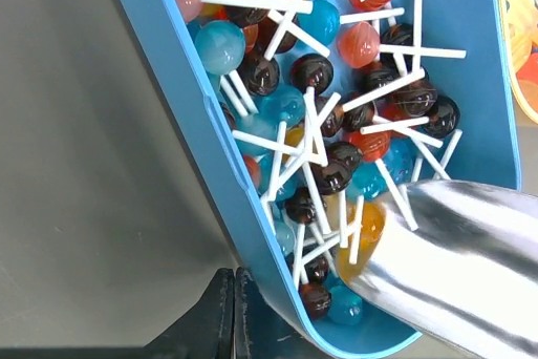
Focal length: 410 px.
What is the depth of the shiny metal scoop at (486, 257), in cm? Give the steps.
Physical span ≈ 5.3 cm
Endpoints: (452, 343), (513, 191)
Span in pixels = sqrt((513 - 452)^2 + (343 - 191)^2) = 164 px
Depth = focal length * physical span / span in pixels = 410 * 5.3 / 164 = 13.2 cm
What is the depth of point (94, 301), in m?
0.142
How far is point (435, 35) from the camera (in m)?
0.145
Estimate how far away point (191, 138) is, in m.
0.120
